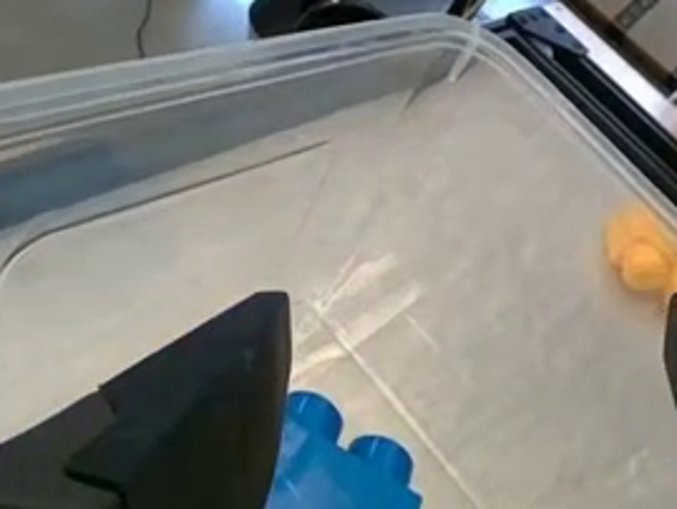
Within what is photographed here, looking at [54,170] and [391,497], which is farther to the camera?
[391,497]

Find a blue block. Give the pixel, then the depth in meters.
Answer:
[323,500], 0.283 meters

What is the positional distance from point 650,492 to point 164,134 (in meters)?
0.32

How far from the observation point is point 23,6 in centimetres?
171.0

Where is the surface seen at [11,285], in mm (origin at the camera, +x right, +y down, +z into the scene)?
(-127, 12, 325)

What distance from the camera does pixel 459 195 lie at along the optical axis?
49.8cm

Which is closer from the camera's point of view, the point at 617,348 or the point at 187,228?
the point at 187,228

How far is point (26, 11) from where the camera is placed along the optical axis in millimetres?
1703

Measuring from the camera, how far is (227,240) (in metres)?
0.39

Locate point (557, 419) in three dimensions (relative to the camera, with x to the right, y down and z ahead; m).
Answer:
(0.111, 0.083, 0.414)

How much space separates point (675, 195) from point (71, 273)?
1.516ft

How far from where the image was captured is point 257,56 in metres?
0.23

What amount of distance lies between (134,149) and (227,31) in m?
1.89

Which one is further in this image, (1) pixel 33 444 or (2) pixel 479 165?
(2) pixel 479 165

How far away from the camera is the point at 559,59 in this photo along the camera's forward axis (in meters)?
0.67

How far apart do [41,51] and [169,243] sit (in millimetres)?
1441

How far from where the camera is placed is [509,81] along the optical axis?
1.002ft

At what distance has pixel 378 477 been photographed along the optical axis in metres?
0.30
